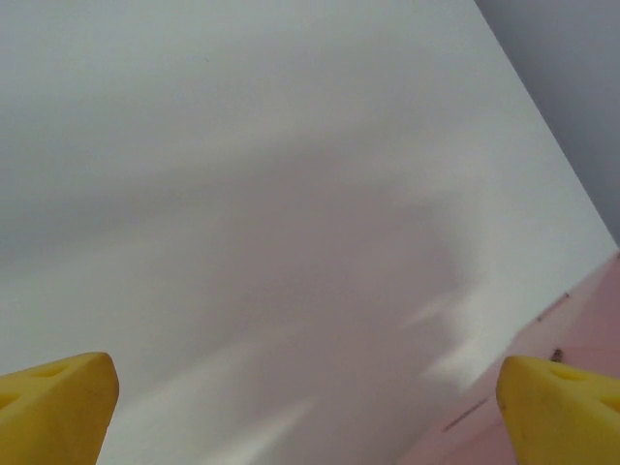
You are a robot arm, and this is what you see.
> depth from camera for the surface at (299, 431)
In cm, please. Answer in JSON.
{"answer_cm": 27.0}
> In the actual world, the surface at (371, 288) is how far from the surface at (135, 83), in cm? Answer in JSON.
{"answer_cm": 26.2}
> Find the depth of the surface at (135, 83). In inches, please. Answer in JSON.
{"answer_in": 11.8}
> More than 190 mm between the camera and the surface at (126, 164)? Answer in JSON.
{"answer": true}
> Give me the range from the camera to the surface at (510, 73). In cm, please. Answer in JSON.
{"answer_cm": 63.9}
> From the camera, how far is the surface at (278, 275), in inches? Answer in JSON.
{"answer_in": 12.0}
